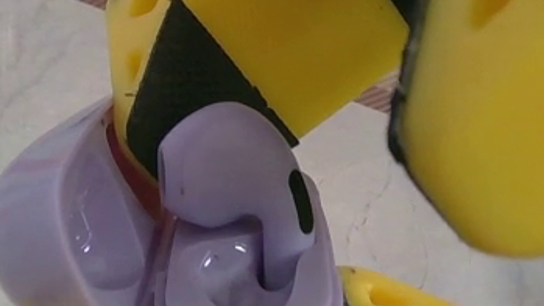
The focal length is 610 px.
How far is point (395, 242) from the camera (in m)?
0.525
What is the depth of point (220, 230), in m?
0.071
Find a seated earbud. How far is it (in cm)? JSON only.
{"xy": [226, 172], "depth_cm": 7.2}
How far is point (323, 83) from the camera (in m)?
0.100
